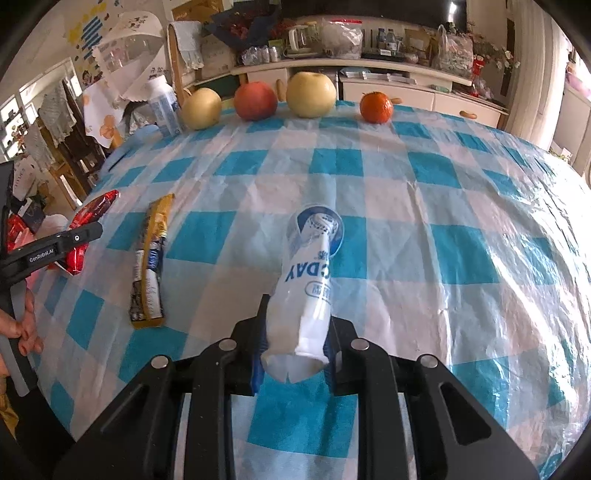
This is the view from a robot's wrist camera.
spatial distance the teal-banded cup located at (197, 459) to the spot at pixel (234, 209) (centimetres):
not in frame
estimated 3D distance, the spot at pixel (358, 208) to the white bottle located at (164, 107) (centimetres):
40.3
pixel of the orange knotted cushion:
no orange knotted cushion in view
